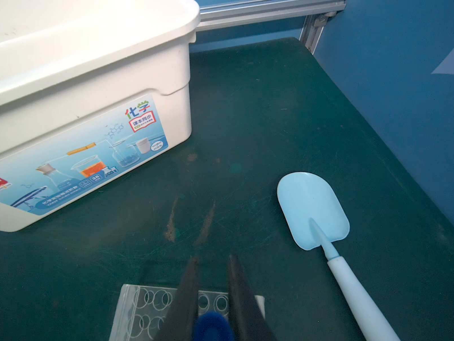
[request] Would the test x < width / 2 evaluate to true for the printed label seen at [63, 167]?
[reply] yes
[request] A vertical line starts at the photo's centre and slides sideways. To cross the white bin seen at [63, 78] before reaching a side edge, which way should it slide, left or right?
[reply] left
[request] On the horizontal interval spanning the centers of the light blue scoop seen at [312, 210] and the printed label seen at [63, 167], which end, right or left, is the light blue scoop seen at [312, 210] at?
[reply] right
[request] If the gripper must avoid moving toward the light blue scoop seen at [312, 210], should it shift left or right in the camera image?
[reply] left
